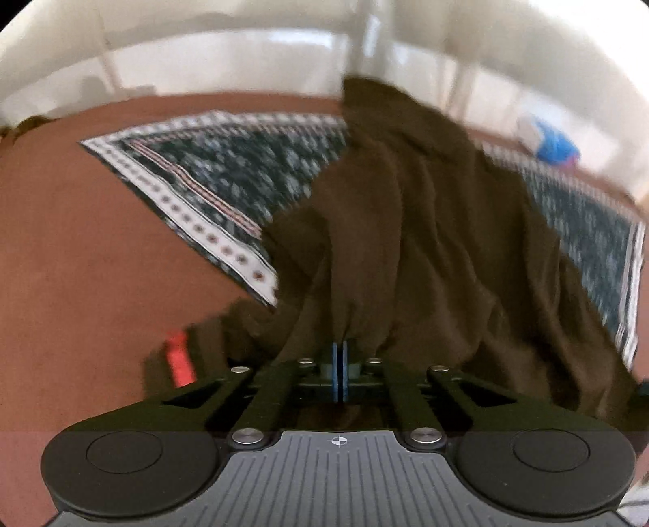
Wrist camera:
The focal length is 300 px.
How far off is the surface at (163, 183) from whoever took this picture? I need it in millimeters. I'd estimate 273mm.
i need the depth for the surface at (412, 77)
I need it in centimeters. Its depth is about 41.9cm.
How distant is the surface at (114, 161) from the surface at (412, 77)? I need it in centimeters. Looks like 46.4cm.
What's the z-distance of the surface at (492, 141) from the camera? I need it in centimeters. About 45.2cm.
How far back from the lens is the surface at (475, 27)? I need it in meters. Roughly 0.326m.
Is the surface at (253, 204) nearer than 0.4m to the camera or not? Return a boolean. true
